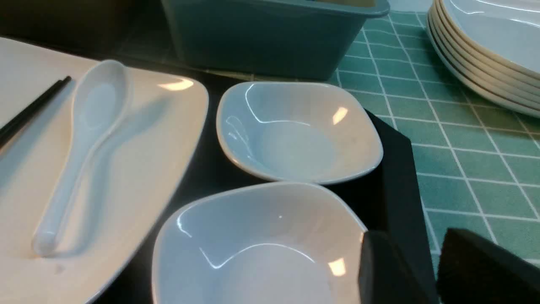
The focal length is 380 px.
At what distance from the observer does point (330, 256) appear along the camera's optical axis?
23.9cm

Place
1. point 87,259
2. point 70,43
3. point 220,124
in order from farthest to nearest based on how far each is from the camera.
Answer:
point 70,43
point 220,124
point 87,259

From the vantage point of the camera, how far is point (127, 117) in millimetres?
314

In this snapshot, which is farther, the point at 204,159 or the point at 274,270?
the point at 204,159

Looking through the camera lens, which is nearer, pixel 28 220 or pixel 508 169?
pixel 28 220

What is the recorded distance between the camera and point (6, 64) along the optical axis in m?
0.34

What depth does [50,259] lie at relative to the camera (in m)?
0.21

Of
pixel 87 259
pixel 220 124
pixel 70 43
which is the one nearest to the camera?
pixel 87 259

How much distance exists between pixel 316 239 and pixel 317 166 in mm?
78

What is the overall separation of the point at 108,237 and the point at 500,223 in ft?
0.92

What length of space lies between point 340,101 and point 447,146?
0.12 meters

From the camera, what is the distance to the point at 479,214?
302mm

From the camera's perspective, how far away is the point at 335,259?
237 millimetres

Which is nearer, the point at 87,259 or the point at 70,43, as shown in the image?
the point at 87,259

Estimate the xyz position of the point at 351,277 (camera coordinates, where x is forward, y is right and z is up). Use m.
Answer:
(0.228, 0.043, -0.070)

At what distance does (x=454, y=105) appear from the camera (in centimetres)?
41.7

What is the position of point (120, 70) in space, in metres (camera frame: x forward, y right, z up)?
(0.316, -0.129, 0.073)

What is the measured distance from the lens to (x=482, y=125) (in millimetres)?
396

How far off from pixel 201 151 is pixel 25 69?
7.16 inches

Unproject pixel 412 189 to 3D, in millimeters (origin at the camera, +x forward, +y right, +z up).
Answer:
(263, 92, -21)

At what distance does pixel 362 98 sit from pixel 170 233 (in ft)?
0.87

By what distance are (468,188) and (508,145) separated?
0.309 feet

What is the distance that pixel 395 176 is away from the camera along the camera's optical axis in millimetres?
271
